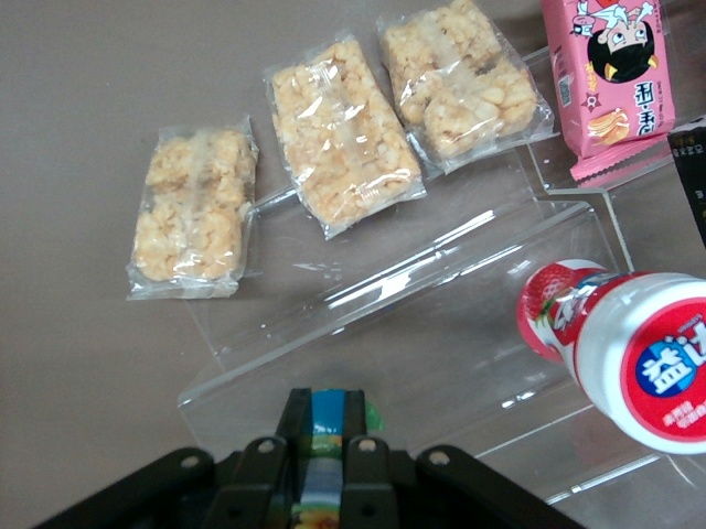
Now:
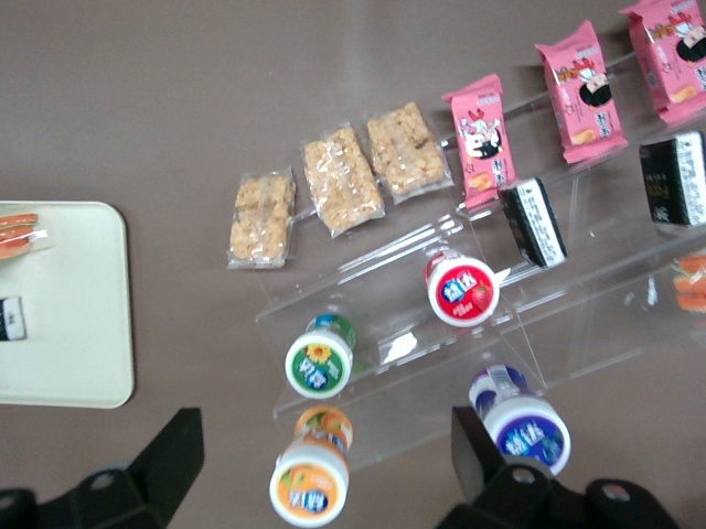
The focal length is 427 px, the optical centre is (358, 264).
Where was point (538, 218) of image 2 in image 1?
out of view
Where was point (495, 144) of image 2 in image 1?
[645, 51]
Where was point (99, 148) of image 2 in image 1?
out of view
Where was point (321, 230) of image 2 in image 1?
[306, 225]
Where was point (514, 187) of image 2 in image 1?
out of view
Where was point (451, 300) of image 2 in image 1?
[660, 389]
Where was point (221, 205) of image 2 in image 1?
[127, 186]
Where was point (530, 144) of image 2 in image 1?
hidden
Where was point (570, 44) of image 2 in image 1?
out of view
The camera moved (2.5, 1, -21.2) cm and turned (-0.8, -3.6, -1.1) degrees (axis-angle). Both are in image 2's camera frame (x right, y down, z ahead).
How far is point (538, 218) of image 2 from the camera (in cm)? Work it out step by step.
Match in image 1: out of view, so can't triangulate
Depth by eye ≈ 34.6 cm
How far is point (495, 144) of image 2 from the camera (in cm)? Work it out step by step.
Match in image 1: (645, 51)
Lens distortion: small
With the camera's turn undone = (645, 51) rotated by (0.8, 3.6, 1.1) degrees = (692, 39)
Shift in x = 692 - 495 = 197 px
Pixels from centre = 692 - 358 = 334 px
Depth = (focal length · move right - pixels from centre · move ahead) / shift = (427 · 2.5 - 334 · (-21.2)) / 197 = (1067.5 - (-7080.8)) / 197 = 8148.3 / 197 = 41.4 cm
